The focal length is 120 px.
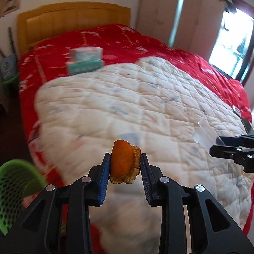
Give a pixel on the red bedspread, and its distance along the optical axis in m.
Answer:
(105, 39), 1.081 m

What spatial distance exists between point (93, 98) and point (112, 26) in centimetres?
161.1

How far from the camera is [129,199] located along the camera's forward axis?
15.5cm

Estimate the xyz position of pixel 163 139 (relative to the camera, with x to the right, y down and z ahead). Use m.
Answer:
(0.081, 0.028, 0.254)

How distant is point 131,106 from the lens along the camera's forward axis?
31.3 centimetres

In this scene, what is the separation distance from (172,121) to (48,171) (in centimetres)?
34.2

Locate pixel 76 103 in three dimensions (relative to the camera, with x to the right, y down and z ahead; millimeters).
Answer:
(-127, -58, 281)

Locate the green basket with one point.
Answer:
(11, 193)

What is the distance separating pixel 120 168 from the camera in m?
0.105

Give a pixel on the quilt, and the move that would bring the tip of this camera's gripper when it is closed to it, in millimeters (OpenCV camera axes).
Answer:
[144,102], offset (53, -107, 213)

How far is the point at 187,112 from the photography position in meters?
0.343

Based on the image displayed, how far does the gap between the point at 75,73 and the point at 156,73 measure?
1.217 feet

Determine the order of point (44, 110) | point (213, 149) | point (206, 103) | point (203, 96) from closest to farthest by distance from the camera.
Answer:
1. point (213, 149)
2. point (44, 110)
3. point (206, 103)
4. point (203, 96)

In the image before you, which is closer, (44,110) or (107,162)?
(107,162)

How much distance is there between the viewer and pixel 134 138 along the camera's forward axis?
0.235 m

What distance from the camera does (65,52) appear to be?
0.645 metres

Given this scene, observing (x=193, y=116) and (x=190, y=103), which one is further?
(x=190, y=103)

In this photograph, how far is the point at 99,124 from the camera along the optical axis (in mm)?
237

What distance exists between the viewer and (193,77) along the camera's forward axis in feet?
2.082

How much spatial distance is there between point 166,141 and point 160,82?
0.969ft
